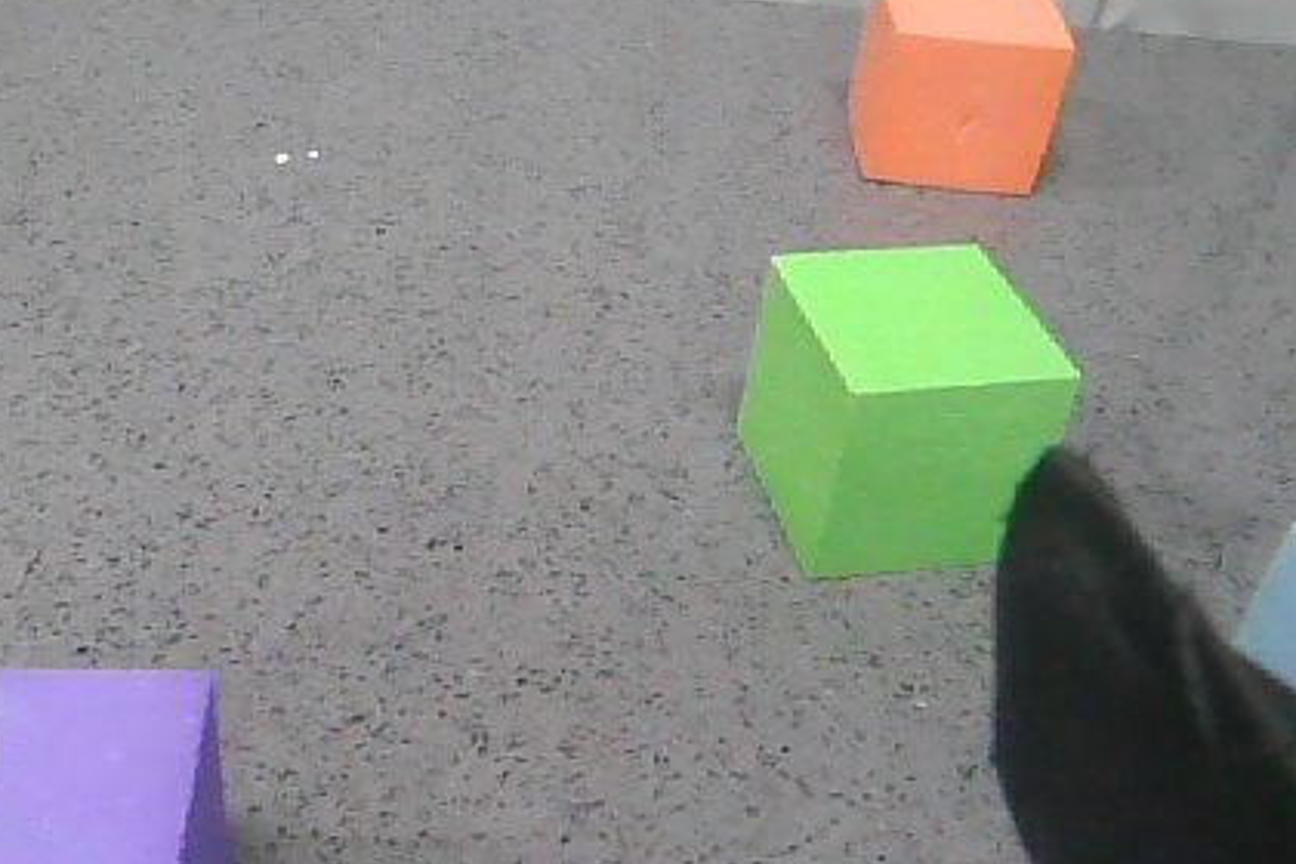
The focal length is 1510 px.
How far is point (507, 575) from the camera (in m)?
0.386
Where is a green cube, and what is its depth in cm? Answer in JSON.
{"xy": [908, 387], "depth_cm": 36.0}
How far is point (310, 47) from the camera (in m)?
0.622
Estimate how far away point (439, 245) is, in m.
0.510
